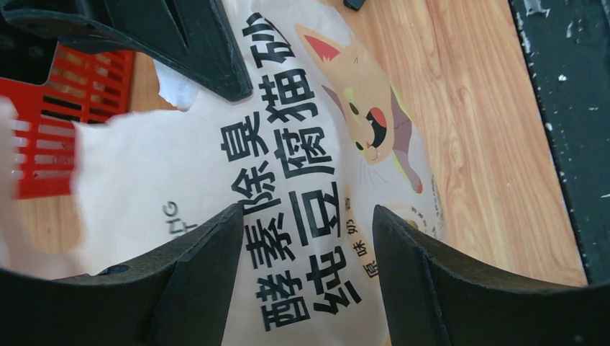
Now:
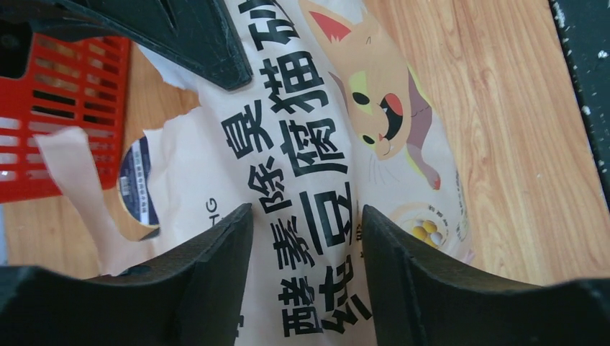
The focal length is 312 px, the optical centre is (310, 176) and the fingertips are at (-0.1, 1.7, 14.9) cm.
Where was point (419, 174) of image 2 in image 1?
[405, 178]
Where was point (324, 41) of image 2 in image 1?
[317, 60]
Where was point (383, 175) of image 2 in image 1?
[373, 177]
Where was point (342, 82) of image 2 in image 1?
[336, 94]
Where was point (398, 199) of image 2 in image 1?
[386, 199]
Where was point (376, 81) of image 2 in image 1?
[362, 96]
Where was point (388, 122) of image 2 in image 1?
[374, 133]
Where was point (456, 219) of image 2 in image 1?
[433, 220]
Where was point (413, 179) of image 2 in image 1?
[399, 182]
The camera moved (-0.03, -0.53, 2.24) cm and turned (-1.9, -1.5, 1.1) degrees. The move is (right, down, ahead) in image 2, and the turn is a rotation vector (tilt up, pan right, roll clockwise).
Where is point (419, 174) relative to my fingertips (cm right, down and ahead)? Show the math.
Same point in image 1: (405, 178)
Lens distortion: small
Corrected for the turn = (405, 178) rotated by (1.9, 1.5, -1.1) degrees = (414, 166)
Parallax in y = 166 − 174 = -8 px, too small to triangulate
Estimated depth ≈ 17.7 cm
Right of the camera = (x − centre x) × depth / focal length = (419 − 310) × 17.7 / 312 = 6.2 cm
Down from the camera = (y − centre y) × depth / focal length = (174 − 176) × 17.7 / 312 = -0.1 cm
Offset = (right, down, depth) − fingertips = (6.2, -0.1, 17.7) − (-0.1, 1.7, 14.9) = (6.3, -1.8, 2.8) cm
Between the fingers? no
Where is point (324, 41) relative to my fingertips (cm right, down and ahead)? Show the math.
Same point in image 1: (317, 60)
Lens distortion: small
Corrected for the turn = (317, 60) rotated by (1.9, 1.5, -1.1) degrees = (323, 48)
Parallax in y = 48 − 41 = 7 px, too small to triangulate
Estimated depth ≈ 16.1 cm
Right of the camera = (x − centre x) × depth / focal length = (324 − 310) × 16.1 / 312 = 0.7 cm
Down from the camera = (y − centre y) × depth / focal length = (41 − 176) × 16.1 / 312 = -7.0 cm
Offset = (right, down, depth) − fingertips = (0.7, -7.0, 16.1) − (-0.1, 1.7, 14.9) = (0.8, -8.7, 1.2) cm
Between the fingers? no
